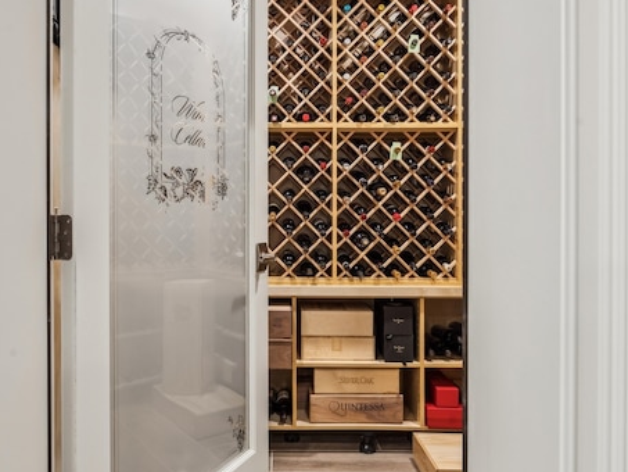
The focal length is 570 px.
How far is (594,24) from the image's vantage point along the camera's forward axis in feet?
2.51

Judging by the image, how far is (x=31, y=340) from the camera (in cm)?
106

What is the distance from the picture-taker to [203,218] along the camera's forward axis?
1.69 m

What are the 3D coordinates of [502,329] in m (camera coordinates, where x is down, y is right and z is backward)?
(0.17, 0.35, -1.08)

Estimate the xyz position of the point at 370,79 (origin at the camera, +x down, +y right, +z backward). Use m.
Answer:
(-0.83, 0.30, -3.02)

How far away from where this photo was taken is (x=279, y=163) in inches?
116

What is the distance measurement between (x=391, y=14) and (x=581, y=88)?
92.8 inches

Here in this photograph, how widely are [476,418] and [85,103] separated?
1.08 meters

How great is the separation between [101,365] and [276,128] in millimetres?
1842

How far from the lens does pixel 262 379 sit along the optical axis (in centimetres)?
201

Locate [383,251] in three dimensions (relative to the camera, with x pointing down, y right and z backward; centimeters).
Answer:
(8, 37, -307)

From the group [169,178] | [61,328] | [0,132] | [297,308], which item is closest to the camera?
[0,132]

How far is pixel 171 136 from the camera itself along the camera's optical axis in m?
1.55

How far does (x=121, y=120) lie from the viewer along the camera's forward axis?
4.42ft

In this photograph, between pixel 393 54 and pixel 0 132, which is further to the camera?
pixel 393 54

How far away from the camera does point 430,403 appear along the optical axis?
110 inches

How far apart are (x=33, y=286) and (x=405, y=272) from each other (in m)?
2.21

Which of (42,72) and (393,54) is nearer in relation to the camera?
(42,72)

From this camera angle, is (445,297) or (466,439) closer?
(466,439)

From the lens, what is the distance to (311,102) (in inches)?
120

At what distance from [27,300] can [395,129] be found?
2208 mm

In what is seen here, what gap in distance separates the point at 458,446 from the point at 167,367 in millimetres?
1445

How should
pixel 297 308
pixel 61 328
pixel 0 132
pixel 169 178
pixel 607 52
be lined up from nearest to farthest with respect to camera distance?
pixel 607 52 → pixel 0 132 → pixel 61 328 → pixel 169 178 → pixel 297 308
